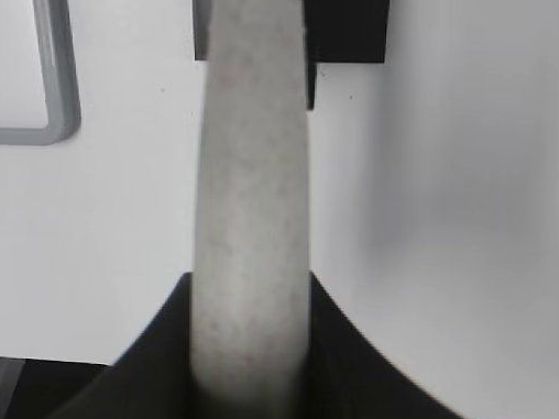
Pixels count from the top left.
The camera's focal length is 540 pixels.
Operator: Distance of the pale grey knife handle located at x=252, y=179 relative to the black stand located at x=347, y=10 in meters? A rough figure will do.
Robot: About 0.16m
Operator: What's the range from the camera to the pale grey knife handle located at x=252, y=179 in meters? A rough figure will do.
Robot: About 0.08m
Operator: Range to the black stand located at x=347, y=10 in meters? A rough figure will do.
Robot: About 0.22m
Operator: how far is point x=522, y=234 from point x=138, y=14 in real life
(Unit: meters) A rough figure will do.
Robot: About 0.20m
Operator: Give the 3D distance separating point x=151, y=31 and point x=404, y=389. (Unit: meters) A rough figure will do.
Robot: About 0.20m
Operator: Guess how far point x=404, y=389 is from the lens. (Unit: meters) A rough figure will do.
Robot: About 0.08m
Operator: How much distance separates the camera from point x=467, y=206 in meters? A rough figure will do.
Robot: About 0.25m
Operator: What is the depth value of point x=138, y=14 in meters? A rough figure will do.
Robot: About 0.23m
